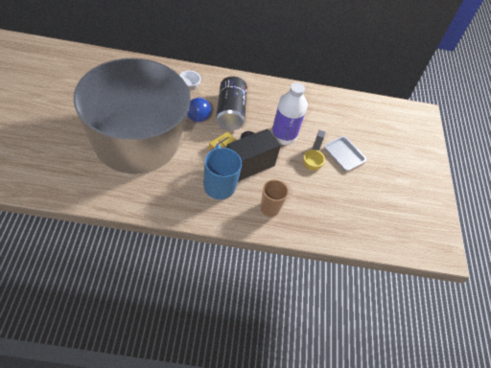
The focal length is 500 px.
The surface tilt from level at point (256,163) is 90°.
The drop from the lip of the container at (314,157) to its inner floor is 1.6 cm.
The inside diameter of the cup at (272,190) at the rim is 4.7 cm.
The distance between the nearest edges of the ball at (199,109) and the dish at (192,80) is 6.1 cm.
